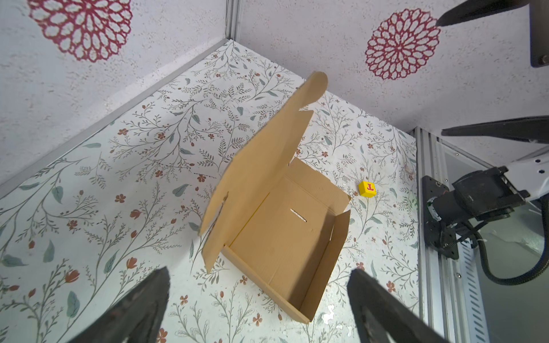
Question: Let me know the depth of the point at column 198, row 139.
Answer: 42.9 centimeters

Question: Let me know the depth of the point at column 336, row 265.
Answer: 35.7 centimeters

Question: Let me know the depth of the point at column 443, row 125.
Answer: 62.6 centimeters

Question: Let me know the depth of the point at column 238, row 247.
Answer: 33.4 centimeters

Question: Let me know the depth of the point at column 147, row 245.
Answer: 30.8 centimeters

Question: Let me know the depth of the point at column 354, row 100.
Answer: 69.6 centimeters

